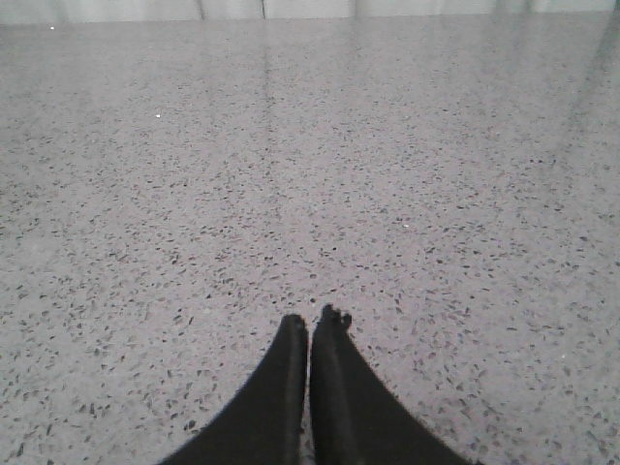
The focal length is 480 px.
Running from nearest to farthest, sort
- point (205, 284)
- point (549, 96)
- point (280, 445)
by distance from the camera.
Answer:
point (280, 445) < point (205, 284) < point (549, 96)

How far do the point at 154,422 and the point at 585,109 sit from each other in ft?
1.052

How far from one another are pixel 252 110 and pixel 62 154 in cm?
12.6

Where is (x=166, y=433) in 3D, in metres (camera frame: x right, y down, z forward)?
(-0.043, 0.066, 0.144)

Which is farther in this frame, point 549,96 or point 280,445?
point 549,96

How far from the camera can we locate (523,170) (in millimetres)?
260

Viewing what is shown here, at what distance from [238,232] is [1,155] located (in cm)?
18.0

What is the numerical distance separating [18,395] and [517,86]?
0.359 metres

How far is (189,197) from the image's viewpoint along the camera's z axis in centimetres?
25.0

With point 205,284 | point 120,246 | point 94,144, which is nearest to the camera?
point 205,284

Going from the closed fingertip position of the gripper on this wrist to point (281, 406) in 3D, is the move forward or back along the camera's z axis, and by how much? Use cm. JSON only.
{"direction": "back", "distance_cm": 4.2}

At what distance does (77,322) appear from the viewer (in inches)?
7.14

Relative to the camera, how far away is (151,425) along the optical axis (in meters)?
0.146

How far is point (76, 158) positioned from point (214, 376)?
192mm

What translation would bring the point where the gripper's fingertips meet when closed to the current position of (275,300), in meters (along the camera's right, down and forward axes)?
(-0.013, 0.001, 0.070)

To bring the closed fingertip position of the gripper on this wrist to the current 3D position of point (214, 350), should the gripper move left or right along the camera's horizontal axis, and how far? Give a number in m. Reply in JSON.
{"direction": "left", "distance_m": 0.033}

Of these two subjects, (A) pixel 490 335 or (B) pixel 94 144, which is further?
(B) pixel 94 144

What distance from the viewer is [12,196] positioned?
0.846 ft

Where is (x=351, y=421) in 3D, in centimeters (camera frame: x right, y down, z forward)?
(0.6, 3.1, 7.1)

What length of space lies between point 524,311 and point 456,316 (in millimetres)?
25

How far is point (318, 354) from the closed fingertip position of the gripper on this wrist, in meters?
0.021

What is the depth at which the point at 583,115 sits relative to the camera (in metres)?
0.316

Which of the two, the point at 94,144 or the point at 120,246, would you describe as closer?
the point at 120,246

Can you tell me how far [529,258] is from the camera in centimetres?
20.1

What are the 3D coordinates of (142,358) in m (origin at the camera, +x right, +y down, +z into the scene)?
(-0.058, 0.050, 0.166)

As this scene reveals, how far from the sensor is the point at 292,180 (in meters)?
0.260

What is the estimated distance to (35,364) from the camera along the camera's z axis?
16.6cm
